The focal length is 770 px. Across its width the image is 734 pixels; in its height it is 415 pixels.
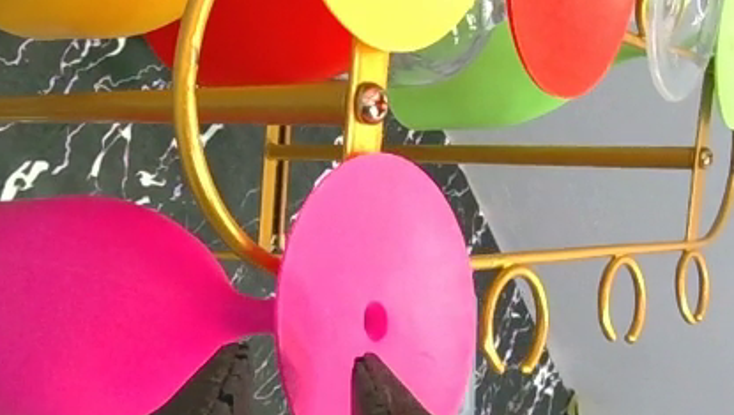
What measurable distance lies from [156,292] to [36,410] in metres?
0.057

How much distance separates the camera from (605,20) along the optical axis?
245 millimetres

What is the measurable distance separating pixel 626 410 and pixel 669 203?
399mm

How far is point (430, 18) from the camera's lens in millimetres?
178

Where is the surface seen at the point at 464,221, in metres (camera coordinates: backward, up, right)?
(-0.815, -0.016, 0.100)

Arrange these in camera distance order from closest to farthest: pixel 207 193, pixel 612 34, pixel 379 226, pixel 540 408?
1. pixel 207 193
2. pixel 379 226
3. pixel 612 34
4. pixel 540 408

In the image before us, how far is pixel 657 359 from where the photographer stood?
895 millimetres

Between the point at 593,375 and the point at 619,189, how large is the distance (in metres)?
0.348

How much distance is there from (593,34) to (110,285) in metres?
0.160

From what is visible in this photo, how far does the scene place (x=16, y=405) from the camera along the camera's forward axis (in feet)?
0.718

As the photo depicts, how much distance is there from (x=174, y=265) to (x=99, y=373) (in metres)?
0.036

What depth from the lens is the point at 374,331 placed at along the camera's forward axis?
6.95 inches

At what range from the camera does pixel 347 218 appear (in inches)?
6.48

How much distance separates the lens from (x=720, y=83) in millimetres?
330

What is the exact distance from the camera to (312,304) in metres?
0.155

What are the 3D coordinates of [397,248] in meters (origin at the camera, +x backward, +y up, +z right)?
(-0.179, -0.010, 0.007)

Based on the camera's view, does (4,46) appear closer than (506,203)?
Yes

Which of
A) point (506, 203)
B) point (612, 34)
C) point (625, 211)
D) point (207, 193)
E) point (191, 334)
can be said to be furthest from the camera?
point (506, 203)

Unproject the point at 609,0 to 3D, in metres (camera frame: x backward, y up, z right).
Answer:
(-0.246, 0.063, 0.074)

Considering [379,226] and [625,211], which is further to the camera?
[625,211]

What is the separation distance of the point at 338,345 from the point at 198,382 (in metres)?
0.049

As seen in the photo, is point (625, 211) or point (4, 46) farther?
point (625, 211)

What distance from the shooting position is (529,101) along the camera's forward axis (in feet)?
1.298
